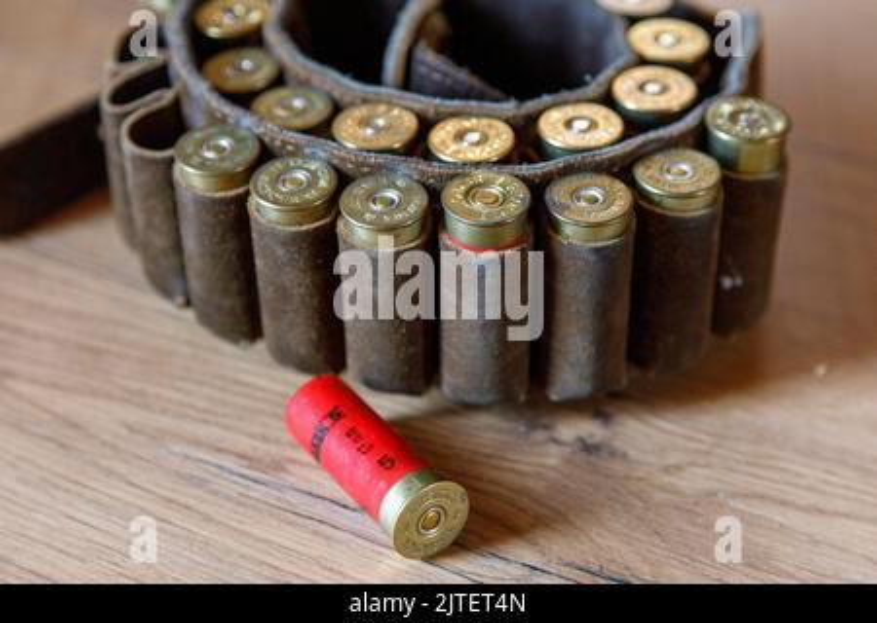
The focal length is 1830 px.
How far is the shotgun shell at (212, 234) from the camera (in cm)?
48.7
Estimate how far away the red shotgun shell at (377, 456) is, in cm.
46.2
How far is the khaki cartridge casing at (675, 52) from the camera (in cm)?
51.8
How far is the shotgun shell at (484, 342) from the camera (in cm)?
46.5
